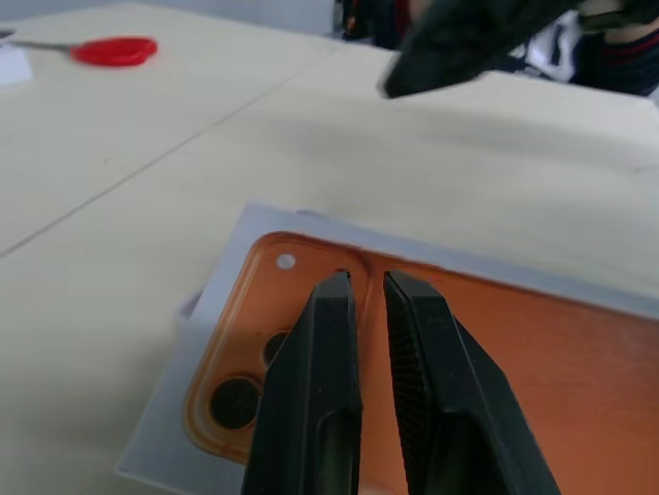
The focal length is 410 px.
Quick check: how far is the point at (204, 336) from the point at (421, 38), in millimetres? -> 117
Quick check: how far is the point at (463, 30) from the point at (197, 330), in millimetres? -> 126
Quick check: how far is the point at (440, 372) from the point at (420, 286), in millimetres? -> 25
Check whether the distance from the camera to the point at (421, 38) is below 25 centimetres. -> yep
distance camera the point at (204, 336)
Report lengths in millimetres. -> 117
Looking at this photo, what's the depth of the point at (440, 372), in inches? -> 2.4
